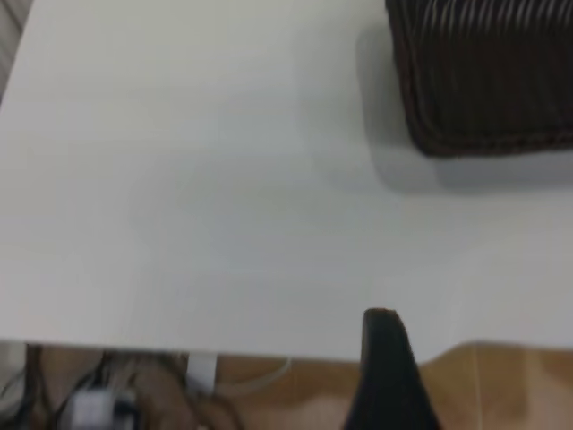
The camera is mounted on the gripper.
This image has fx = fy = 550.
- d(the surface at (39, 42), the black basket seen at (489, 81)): 45.5 cm.
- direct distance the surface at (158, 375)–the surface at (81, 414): 36.1 cm.
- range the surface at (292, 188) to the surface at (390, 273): 12.0 cm.
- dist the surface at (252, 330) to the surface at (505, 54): 37.0 cm.
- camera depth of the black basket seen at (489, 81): 54.3 cm.
